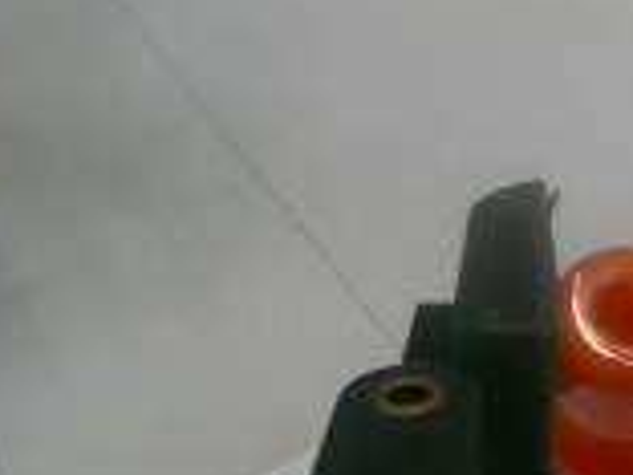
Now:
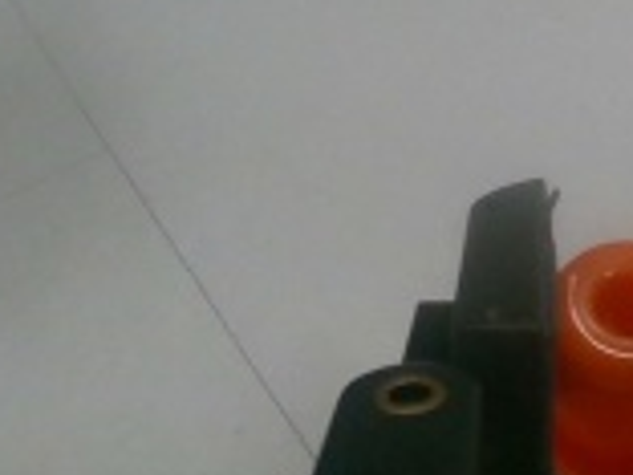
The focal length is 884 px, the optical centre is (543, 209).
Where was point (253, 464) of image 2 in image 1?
hidden
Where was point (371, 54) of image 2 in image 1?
[459, 101]
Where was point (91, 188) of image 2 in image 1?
[248, 206]
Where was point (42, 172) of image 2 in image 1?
[209, 194]
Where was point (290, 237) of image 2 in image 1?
[403, 239]
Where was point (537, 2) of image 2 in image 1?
[591, 57]
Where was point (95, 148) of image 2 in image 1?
[248, 176]
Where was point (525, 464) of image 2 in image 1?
on the gripper
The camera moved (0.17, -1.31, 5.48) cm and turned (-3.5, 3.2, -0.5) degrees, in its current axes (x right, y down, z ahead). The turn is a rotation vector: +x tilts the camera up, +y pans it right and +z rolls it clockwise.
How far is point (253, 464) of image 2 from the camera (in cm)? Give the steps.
Match in image 1: hidden, so can't triangulate
Depth ≈ 15.3 cm
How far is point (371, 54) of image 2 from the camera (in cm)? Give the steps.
Match in image 1: (459, 101)
Lens distortion: small
With the camera's turn undone = (459, 101) rotated by (3.5, -3.2, 0.5) degrees = (409, 44)
Shift in x = 409 − 371 = 38 px
Pixels from centre = 409 − 543 = -134 px
Depth = (focal length × move right − pixels from centre × move ahead) ÷ shift = (884 × 0.17 − (-134) × 5.48) ÷ 38 = (150.28 − (-734.32)) ÷ 38 = 884.6 ÷ 38 = 23.3 cm
